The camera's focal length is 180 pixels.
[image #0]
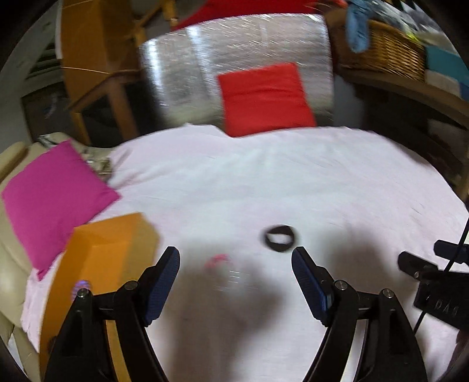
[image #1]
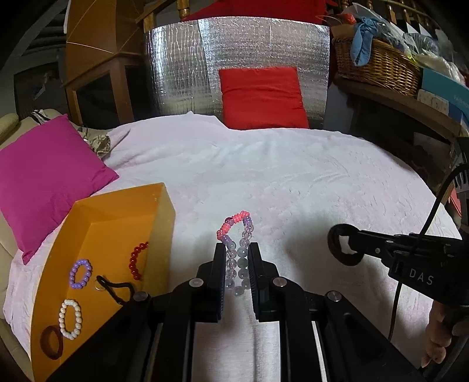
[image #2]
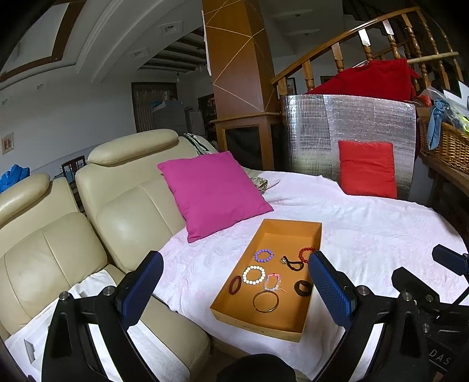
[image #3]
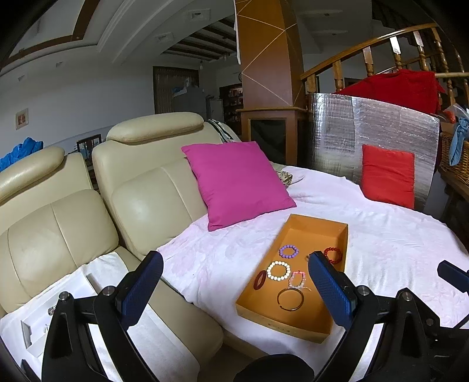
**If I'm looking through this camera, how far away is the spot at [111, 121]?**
291.4 centimeters

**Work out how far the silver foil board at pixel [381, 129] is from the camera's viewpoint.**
81.8 centimeters

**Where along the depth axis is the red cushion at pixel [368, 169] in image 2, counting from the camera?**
87.1 centimeters

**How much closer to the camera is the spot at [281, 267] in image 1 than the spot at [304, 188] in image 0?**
10.8 centimeters

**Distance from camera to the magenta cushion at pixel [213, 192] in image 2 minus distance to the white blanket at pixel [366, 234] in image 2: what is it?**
20.9 centimeters

